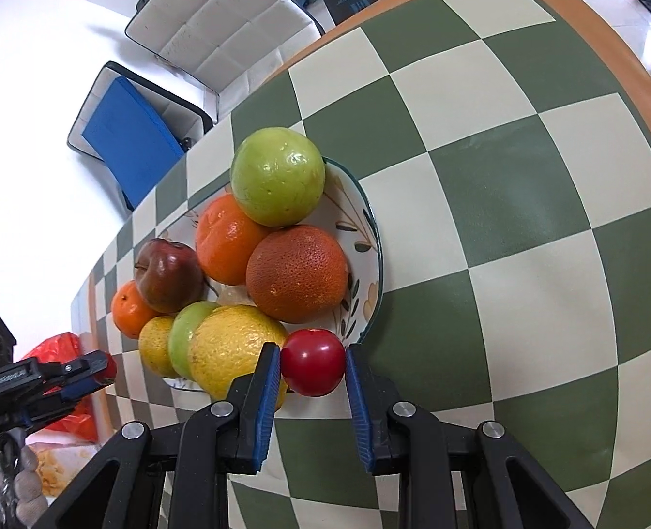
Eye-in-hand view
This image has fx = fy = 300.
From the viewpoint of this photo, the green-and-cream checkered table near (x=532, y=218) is 5.3in away.
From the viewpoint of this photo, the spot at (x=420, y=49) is 6.9in away.
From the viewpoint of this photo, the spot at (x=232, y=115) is 10.8in away.
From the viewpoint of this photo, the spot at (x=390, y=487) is 6.1in away.
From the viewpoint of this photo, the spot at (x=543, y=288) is 5.0in away.
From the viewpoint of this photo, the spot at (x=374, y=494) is 6.3in away.
